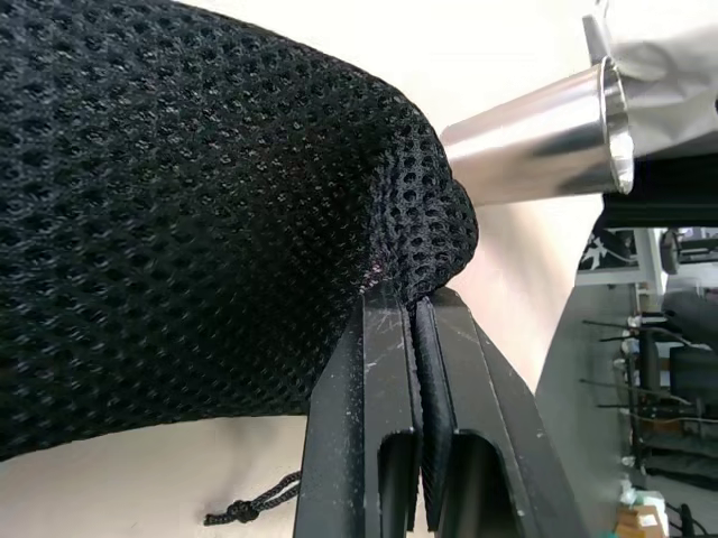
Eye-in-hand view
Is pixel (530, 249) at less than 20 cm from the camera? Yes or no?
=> no
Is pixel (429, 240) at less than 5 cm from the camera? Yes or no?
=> no
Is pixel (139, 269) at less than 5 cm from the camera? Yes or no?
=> no
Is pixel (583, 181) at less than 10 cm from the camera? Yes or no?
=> no
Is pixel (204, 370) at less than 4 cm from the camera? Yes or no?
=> no
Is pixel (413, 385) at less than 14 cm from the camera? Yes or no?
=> yes
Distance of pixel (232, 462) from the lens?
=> 13.2 cm
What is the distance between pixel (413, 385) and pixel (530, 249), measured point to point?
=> 28.7 cm
